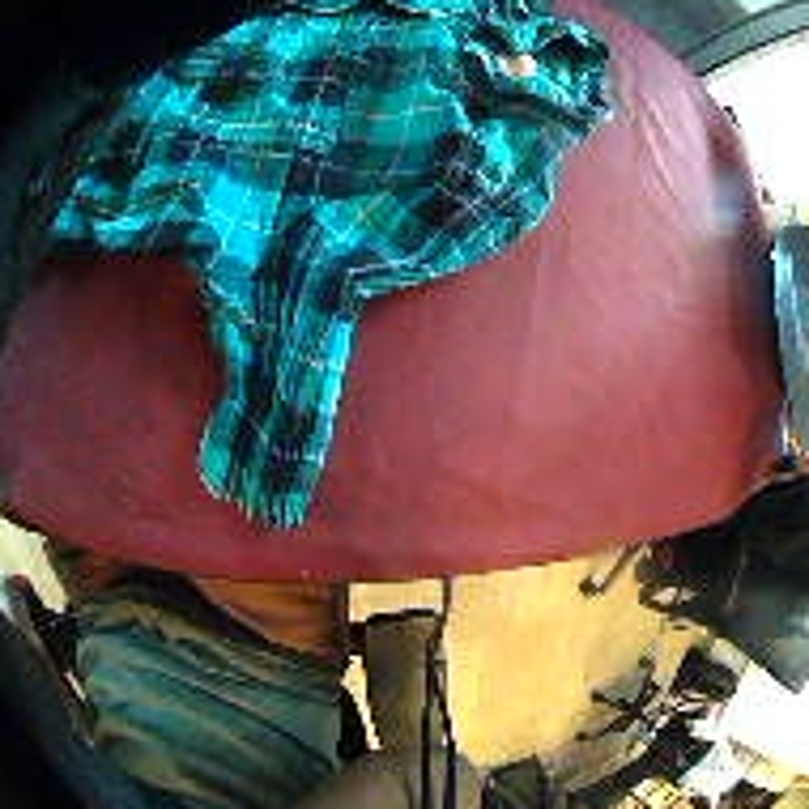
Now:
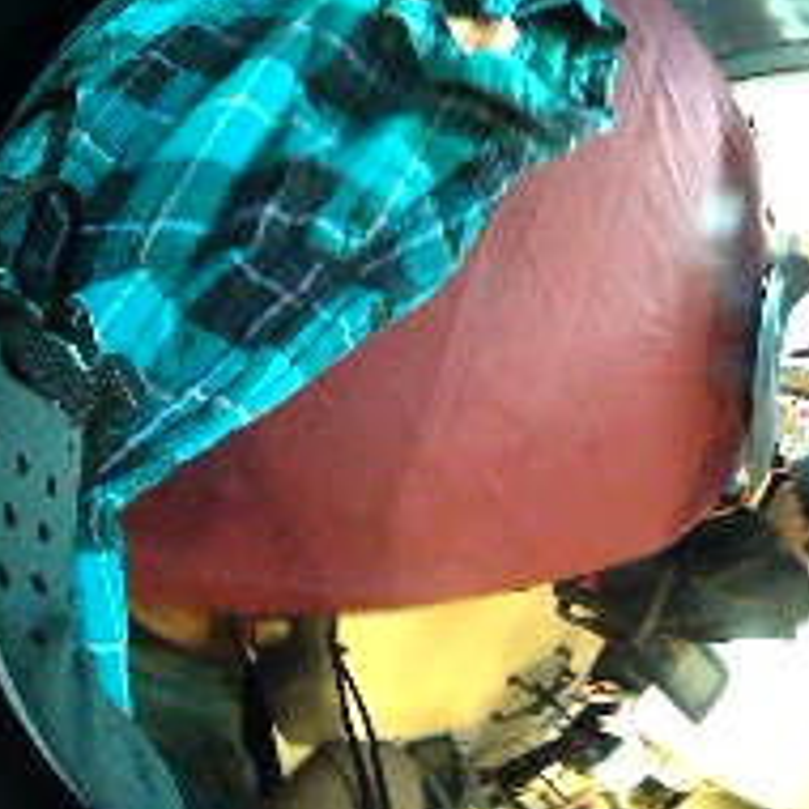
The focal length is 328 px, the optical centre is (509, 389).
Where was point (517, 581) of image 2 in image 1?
[603, 541]
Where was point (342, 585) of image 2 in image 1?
[467, 544]
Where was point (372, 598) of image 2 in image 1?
[490, 555]
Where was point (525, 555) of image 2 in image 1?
[608, 517]
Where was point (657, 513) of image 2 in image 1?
[717, 481]
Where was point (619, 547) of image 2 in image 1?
[687, 513]
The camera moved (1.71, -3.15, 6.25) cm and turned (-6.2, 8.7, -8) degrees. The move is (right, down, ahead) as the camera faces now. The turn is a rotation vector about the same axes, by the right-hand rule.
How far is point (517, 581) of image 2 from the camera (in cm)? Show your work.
Match in image 1: (603, 541)
Lens distortion: too large to triangulate
Depth by eye: about 21.9 cm
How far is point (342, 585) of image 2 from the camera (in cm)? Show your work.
Match in image 1: (467, 544)
Lens distortion: too large to triangulate
Depth by eye: about 15.1 cm
